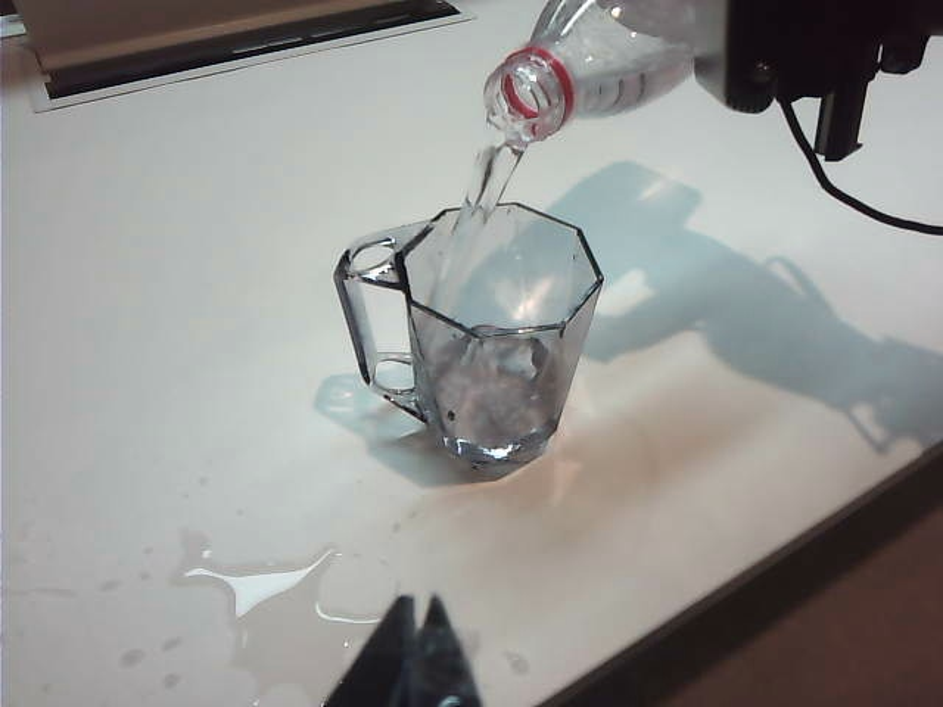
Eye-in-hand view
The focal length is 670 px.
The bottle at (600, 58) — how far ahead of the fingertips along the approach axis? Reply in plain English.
Measured along the approach axis, the fingertips are short of the bottle at (600, 58) by 21.2 centimetres.
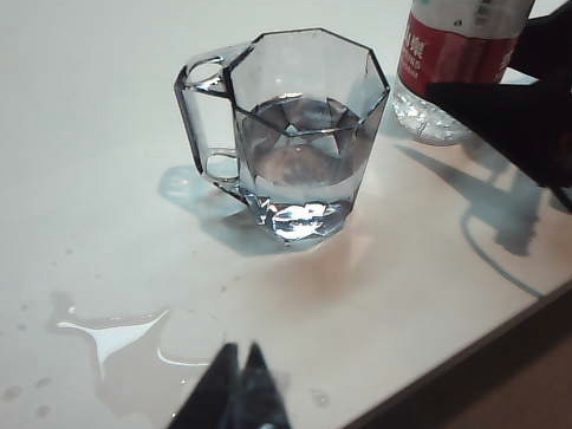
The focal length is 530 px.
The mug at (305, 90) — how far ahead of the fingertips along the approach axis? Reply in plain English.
Measured along the approach axis, the fingertips are short of the mug at (305, 90) by 21.9 centimetres.
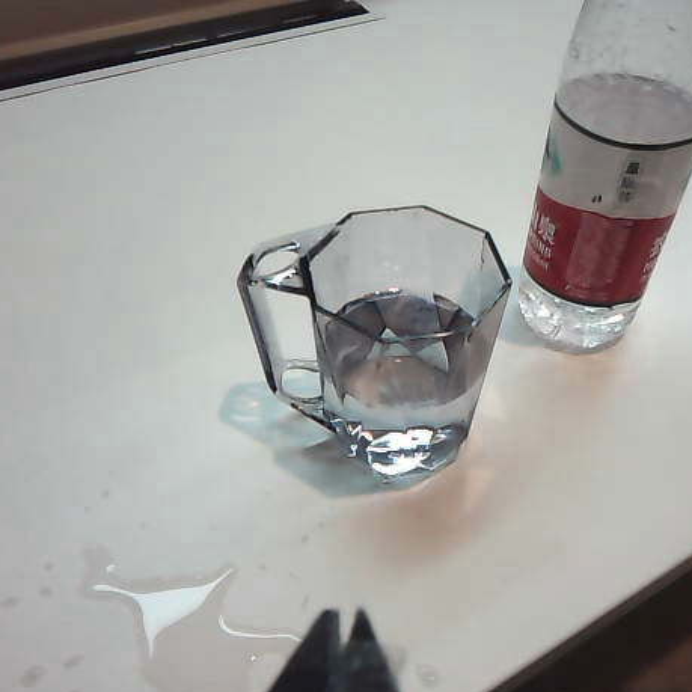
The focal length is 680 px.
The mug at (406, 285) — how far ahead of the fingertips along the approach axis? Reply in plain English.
Measured along the approach axis, the fingertips are short of the mug at (406, 285) by 22.0 centimetres.
